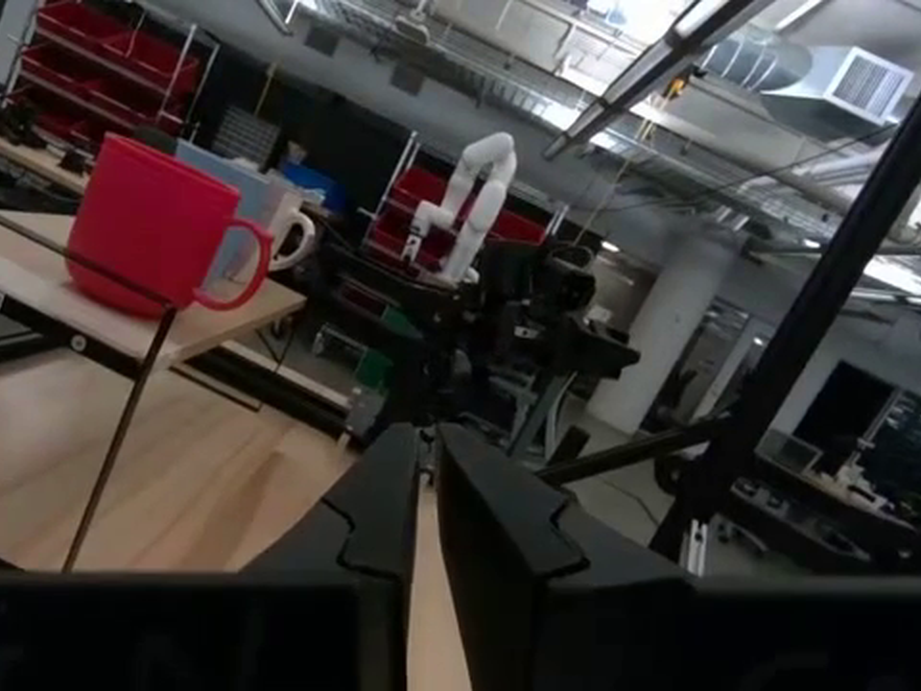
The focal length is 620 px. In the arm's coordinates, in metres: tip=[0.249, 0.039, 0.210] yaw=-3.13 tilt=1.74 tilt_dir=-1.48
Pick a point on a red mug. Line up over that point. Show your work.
Red mug: pixel (156, 214)
Spot straight below the gripper: below the picture
Error right in the picture ≈ -0.151 m
Error up in the picture ≈ 0.257 m
Picture right, in the arm's axes = (cos(yaw), sin(yaw)) = (cos(-3.13), sin(-3.13)) = (-1.000, -0.012)
Picture up, in the arm's axes = (-sin(yaw), cos(yaw)) = (0.012, -1.000)
Move = error right · picture right + error up · picture up = -0.151 · (-1.000, -0.012) + 0.257 · (0.012, -1.000) = (0.154, -0.255) m
Goal = tip + move = (0.249, 0.039) + (0.154, -0.255) = (0.403, -0.216) m
Length of the move = √(0.154² + (-0.255)²) = 0.298 m
Lined up before the move (within 0.02 m)? 0.298 ≥ 0.02, so no
